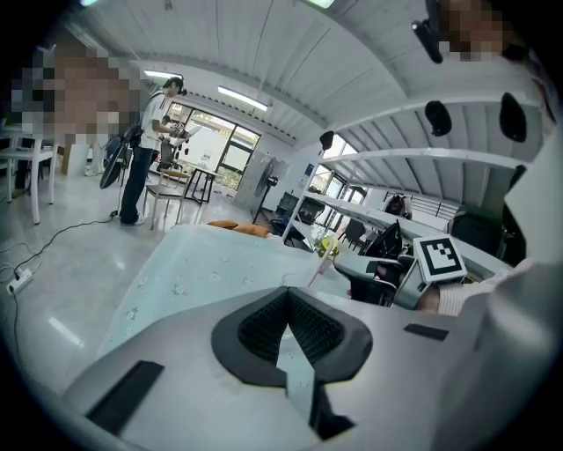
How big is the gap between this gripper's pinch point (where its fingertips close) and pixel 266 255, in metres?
0.385

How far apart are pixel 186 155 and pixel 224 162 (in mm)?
1388

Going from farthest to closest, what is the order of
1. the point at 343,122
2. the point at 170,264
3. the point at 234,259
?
the point at 343,122 > the point at 234,259 > the point at 170,264

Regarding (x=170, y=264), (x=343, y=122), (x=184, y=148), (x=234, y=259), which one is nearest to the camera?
(x=170, y=264)

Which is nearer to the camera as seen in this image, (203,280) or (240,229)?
(203,280)

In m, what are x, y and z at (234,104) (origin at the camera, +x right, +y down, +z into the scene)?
(-1.474, -3.631, 3.068)

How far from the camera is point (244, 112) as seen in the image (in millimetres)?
3399

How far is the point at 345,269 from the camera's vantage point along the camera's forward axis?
0.684 feet

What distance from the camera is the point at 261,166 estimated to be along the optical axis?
3826 millimetres

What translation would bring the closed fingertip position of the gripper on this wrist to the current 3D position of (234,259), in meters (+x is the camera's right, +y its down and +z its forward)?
(-0.155, 0.052, 0.270)

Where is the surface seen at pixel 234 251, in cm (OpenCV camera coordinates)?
(-16.0, 8.9, 41.7)

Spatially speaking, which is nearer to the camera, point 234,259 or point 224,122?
point 234,259

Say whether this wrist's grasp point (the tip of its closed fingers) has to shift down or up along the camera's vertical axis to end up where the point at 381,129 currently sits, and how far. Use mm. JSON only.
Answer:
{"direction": "up", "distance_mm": 947}

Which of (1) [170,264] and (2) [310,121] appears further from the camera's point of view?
(2) [310,121]

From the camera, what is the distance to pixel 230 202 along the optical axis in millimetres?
3886

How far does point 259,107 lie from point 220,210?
252.4 centimetres

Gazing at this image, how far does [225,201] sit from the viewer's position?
12.426ft

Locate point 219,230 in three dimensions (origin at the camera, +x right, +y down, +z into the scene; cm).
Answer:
(-25.7, 2.4, 50.4)

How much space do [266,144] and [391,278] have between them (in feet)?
15.321

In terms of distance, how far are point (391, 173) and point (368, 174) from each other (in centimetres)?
29.6

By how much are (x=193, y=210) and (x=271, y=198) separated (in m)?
2.561

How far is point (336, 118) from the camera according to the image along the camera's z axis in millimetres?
2302

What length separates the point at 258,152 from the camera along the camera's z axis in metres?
3.716

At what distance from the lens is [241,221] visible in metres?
2.814

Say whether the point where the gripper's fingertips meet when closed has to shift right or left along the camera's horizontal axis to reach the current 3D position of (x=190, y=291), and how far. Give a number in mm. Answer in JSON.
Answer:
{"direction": "left", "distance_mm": 193}

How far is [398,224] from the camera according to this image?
512 millimetres

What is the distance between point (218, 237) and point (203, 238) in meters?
0.058
